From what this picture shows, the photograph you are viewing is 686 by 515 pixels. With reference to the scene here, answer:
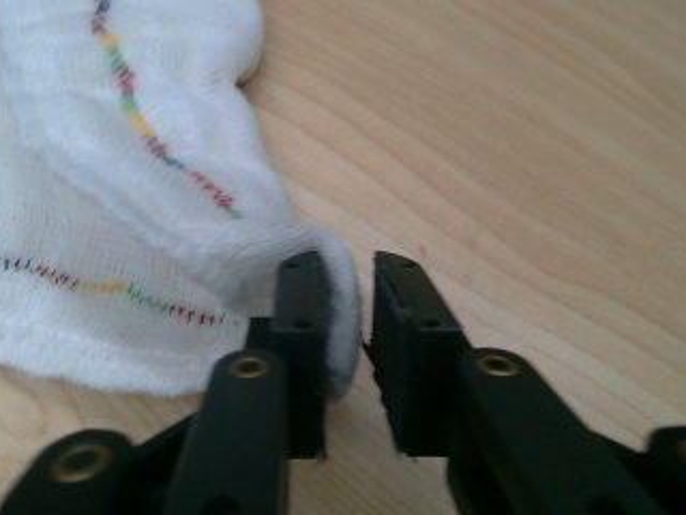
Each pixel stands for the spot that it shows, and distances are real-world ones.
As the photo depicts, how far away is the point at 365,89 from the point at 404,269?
0.342 ft

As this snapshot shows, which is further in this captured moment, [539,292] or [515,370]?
[539,292]

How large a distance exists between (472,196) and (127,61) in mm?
126

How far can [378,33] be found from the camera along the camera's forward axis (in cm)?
19.0

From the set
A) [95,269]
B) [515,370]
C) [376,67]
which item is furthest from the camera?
[376,67]

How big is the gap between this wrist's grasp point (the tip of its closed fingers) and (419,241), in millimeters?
48

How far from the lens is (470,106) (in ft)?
0.60

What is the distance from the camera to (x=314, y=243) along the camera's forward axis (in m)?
0.10

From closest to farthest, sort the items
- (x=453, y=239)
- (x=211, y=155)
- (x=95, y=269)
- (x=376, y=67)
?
1. (x=95, y=269)
2. (x=211, y=155)
3. (x=453, y=239)
4. (x=376, y=67)

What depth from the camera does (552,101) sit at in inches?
7.49

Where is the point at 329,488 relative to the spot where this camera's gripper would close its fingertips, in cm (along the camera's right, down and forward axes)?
(-0.4, 5.2, 0.5)

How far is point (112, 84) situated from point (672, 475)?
6.50 inches

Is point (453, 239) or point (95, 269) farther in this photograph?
point (453, 239)

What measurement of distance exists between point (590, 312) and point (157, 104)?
152 mm

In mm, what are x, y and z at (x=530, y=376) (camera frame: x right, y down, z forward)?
(27, 17, 69)

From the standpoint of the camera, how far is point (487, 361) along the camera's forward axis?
0.237ft

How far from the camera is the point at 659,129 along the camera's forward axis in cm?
19.4

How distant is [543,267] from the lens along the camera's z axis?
15.7 centimetres

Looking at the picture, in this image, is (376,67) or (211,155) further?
(376,67)

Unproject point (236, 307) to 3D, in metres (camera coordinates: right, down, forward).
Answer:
(-0.026, 0.012, 0.114)

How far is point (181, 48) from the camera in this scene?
158 millimetres

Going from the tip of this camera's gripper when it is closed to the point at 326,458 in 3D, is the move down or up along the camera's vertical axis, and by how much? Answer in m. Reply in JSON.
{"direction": "down", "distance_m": 0.046}

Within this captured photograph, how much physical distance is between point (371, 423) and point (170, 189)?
8.2 centimetres

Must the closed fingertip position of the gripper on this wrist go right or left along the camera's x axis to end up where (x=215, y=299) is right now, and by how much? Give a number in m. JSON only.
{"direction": "left", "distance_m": 0.032}

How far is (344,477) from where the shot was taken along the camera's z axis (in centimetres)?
12.0

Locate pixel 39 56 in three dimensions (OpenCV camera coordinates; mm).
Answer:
(-103, -68, 149)
